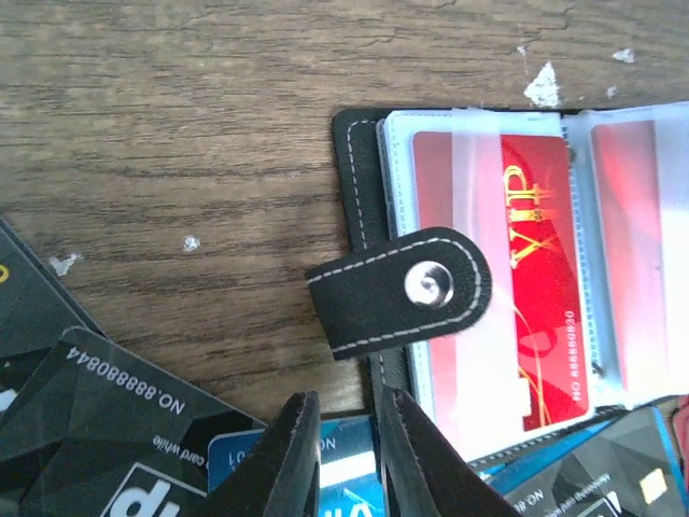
<question>Would a robot be mistaken if it reported that the round metal snap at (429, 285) appears right of the dark card at (37, 307) in the camera image?</question>
<answer>No</answer>
<question>Sweeping the round metal snap closer to the dark card at (37, 307): fingers go on which side of the round metal snap, right or left, in the camera view?</question>
<answer>Right</answer>
